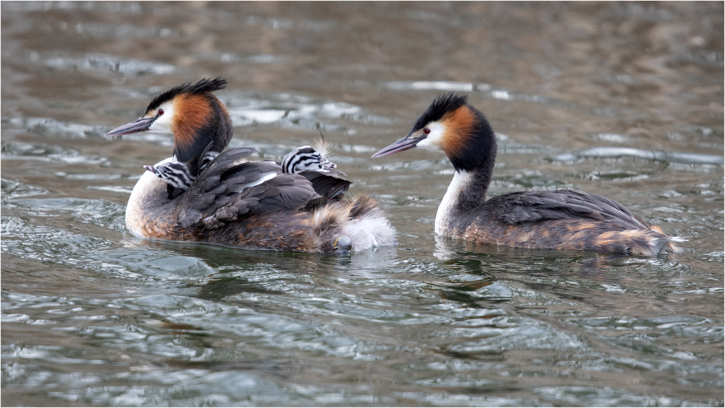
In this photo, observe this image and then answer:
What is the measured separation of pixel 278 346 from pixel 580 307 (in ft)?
6.35

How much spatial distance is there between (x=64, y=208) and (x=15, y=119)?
678cm

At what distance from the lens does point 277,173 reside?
1145 cm

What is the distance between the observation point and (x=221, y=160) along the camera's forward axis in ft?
37.7

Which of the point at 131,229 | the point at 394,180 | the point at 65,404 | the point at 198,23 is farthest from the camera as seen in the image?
the point at 198,23

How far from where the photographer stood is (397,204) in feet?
48.3

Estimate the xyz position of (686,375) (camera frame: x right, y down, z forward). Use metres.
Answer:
(1.49, 0.78, 7.62)

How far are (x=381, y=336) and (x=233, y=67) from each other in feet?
58.6

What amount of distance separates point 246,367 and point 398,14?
2544 centimetres

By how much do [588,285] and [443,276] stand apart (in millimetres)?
930

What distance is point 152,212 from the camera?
12.1 meters

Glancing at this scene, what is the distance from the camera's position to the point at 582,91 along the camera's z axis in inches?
959

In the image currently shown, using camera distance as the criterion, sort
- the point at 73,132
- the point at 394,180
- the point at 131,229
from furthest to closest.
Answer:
the point at 73,132 > the point at 394,180 > the point at 131,229

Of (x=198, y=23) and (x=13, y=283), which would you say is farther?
(x=198, y=23)

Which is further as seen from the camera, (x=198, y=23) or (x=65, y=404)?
(x=198, y=23)

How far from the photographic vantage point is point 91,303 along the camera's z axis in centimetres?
916

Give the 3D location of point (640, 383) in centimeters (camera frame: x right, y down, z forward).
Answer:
(125, 80, 746)

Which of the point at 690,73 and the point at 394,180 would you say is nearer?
the point at 394,180

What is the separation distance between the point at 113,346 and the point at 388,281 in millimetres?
2384

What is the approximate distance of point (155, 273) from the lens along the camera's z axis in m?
10.3

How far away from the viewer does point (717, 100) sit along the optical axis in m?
23.9

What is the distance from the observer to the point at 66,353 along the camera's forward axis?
26.0 feet

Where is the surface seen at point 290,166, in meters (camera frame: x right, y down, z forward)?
(-0.51, -0.27, 11.70)
